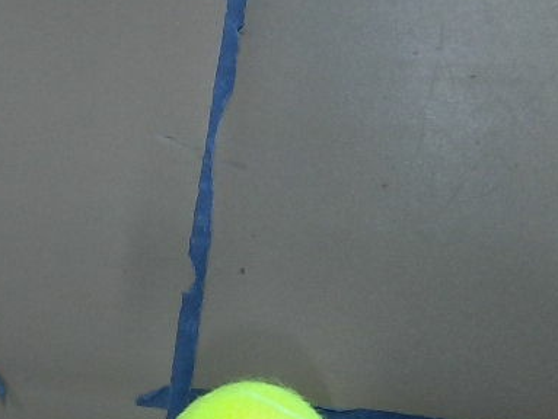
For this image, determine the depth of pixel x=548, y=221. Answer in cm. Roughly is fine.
29
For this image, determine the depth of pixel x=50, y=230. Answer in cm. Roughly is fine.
32
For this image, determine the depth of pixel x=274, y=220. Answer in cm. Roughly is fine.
31
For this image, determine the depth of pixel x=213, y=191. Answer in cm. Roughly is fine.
32
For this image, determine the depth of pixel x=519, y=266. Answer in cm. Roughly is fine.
29
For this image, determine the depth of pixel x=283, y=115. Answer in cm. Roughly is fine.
32
